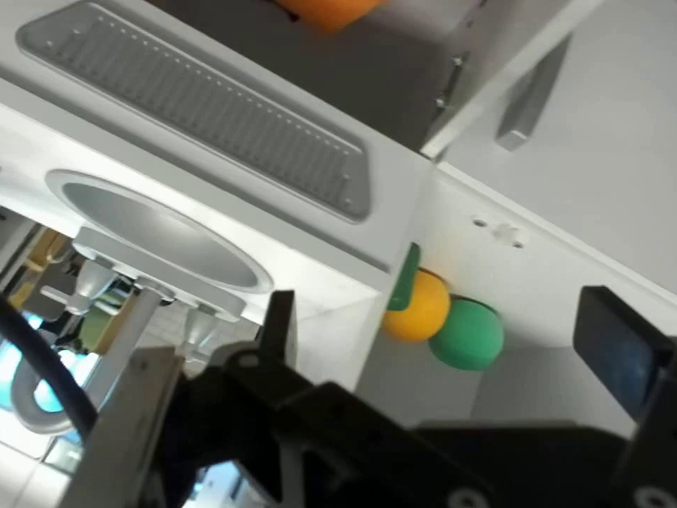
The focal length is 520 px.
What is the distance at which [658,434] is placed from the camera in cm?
8.1

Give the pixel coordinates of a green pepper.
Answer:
(404, 279)

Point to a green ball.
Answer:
[467,334]

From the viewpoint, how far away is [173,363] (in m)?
0.112

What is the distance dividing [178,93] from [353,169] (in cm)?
9.6

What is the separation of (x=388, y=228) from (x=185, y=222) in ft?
0.367

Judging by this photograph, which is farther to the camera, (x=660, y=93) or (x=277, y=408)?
(x=660, y=93)

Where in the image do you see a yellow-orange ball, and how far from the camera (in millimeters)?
[419,307], 445 millimeters

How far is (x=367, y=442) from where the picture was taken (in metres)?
0.082

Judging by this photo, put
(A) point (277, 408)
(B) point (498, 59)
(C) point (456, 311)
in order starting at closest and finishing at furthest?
(A) point (277, 408)
(B) point (498, 59)
(C) point (456, 311)

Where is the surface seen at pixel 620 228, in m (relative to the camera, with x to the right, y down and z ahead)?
(0.179, -0.016, 0.326)

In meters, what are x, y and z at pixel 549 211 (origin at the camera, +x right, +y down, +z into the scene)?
(0.128, -0.026, 0.312)

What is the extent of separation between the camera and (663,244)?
0.334 m

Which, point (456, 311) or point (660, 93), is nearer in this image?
point (660, 93)

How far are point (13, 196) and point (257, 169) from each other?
0.261 meters

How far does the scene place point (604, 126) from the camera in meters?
0.336

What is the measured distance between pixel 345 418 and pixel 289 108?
21.7 centimetres

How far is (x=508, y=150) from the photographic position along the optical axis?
310 millimetres

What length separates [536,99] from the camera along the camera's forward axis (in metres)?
0.289

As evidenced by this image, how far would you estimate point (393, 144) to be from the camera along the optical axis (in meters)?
0.294
